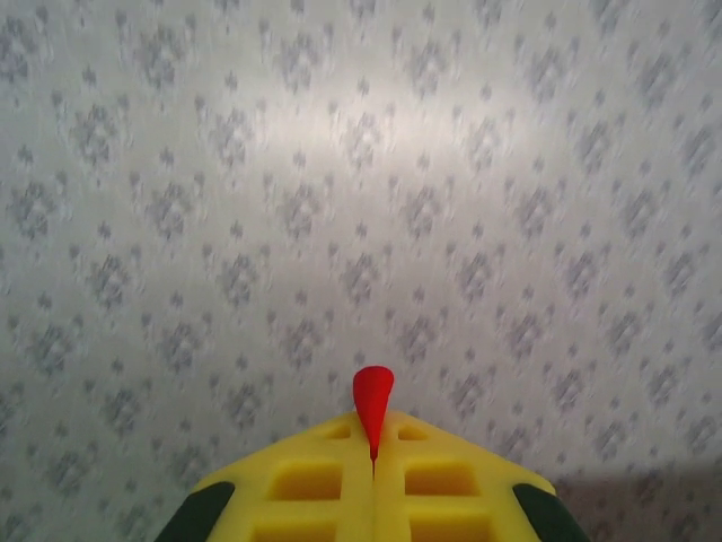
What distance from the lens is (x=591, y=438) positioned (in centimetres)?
50.1

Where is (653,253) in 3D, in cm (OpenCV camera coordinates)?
(30.6, -1.9, 46.7)

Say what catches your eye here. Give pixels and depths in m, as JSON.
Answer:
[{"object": "patterned wall", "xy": [361, 169], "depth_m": 0.413}]

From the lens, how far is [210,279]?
0.414 meters

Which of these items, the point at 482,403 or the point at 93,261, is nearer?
the point at 93,261

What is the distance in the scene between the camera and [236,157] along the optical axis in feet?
1.299

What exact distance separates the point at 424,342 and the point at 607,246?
21.6 cm

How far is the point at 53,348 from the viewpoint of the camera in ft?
1.337

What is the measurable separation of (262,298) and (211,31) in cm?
23.8

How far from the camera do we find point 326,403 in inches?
17.80

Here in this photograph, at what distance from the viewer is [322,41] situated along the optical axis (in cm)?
38.7

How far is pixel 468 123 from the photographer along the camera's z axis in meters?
0.417

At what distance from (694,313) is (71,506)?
2.261ft

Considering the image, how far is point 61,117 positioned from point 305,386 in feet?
1.063

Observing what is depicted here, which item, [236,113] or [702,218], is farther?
[702,218]

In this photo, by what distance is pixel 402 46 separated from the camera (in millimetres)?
396

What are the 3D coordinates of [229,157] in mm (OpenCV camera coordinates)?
(-123, -102, 395)
